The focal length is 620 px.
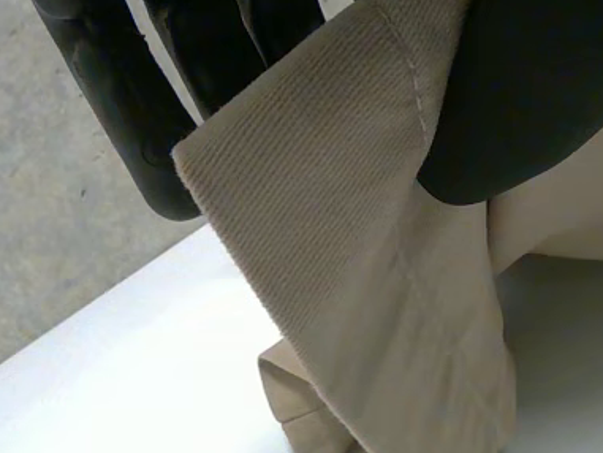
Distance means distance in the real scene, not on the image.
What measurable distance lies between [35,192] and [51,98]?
0.095m

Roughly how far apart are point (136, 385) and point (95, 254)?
0.248 meters

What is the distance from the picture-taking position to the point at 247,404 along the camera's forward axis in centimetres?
36.1

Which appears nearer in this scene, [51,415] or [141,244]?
[51,415]

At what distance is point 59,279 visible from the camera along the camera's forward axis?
0.664 metres

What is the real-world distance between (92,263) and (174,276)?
4.61 inches

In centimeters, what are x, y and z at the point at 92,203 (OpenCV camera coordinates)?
(-21.5, -2.4, 65.9)

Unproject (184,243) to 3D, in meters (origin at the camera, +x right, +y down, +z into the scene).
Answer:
(-0.124, 0.017, 0.678)

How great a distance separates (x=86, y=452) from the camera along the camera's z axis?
16.35 inches

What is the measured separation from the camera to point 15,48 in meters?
0.607

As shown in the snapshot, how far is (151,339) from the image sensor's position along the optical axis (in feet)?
1.687

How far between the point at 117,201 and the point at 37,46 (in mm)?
170

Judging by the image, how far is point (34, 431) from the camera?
48.5 cm

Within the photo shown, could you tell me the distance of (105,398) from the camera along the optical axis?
1.539ft

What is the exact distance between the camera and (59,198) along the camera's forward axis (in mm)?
648

